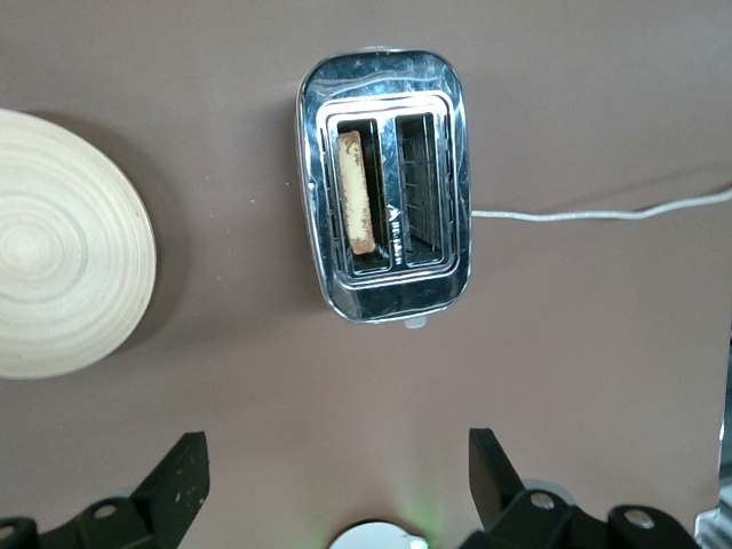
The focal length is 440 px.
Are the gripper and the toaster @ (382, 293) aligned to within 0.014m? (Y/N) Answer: N
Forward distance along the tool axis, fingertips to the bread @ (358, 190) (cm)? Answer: ~25.9cm
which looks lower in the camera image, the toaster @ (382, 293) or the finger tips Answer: the finger tips
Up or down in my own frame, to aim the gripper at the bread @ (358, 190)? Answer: up
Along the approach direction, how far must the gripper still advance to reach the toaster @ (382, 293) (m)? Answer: ~0.265m
